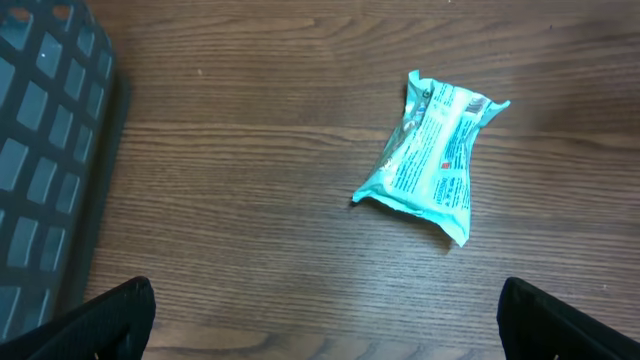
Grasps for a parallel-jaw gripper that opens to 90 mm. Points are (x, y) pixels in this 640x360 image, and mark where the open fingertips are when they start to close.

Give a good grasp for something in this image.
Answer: [[379, 134], [477, 170]]

